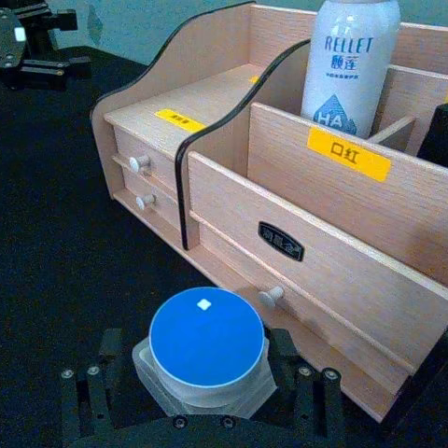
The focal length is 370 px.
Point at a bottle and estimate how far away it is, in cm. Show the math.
Position in the image: (354, 41)
Edge pixels: (310, 49), (387, 71)
Span in the image = sqrt((387 - 310)^2 + (71 - 49)^2) = 80 px
Physical span ≈ 4.3 cm
Depth = focal length * physical span / span in the image = 370 * 4.3 / 80 = 19.9 cm
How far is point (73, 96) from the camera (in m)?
0.57
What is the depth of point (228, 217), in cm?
22.7
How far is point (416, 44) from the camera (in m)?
0.25
